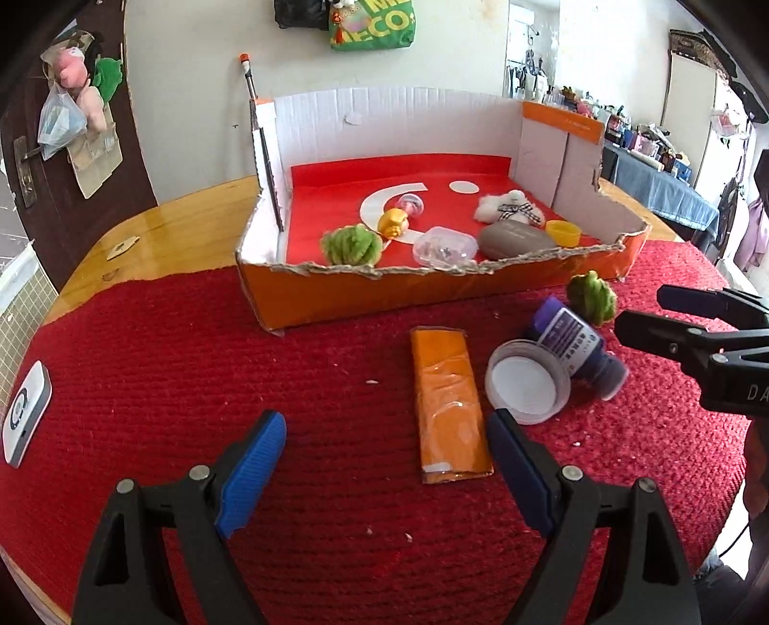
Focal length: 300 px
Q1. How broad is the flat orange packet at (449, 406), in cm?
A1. 2.7

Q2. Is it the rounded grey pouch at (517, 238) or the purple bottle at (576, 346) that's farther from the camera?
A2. rounded grey pouch

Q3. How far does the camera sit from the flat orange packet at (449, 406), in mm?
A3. 113

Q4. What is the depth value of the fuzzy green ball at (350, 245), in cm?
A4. 15.2

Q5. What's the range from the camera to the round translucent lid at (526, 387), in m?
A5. 0.122

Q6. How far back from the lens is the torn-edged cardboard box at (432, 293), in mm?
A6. 144

